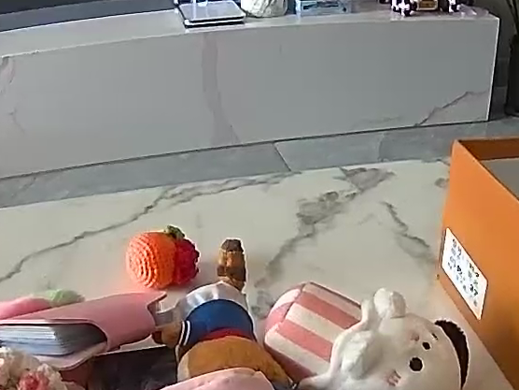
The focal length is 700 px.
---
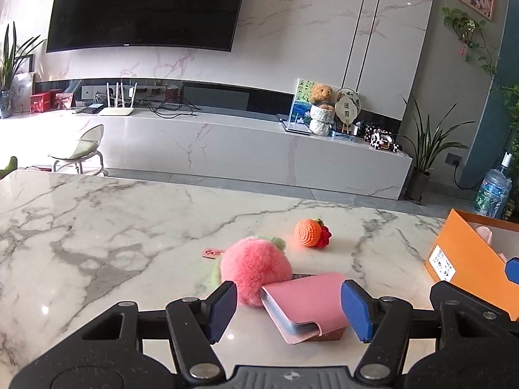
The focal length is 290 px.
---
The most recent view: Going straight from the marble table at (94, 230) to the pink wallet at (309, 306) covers 338 mm.
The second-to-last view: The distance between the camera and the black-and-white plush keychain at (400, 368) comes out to 370 mm.
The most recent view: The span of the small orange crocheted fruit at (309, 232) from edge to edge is 42 mm.
